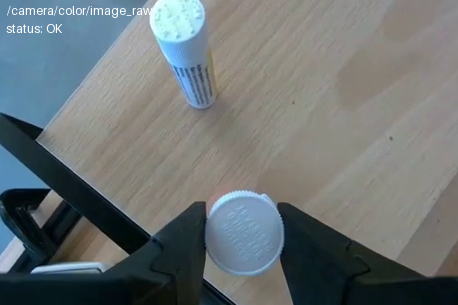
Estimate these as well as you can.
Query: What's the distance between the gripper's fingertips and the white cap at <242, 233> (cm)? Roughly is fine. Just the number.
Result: 2
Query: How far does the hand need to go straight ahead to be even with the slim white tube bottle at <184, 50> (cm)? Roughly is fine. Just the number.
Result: 1
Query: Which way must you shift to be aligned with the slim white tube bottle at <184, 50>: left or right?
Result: left
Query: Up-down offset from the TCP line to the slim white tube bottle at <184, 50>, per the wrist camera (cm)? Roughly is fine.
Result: up by 6
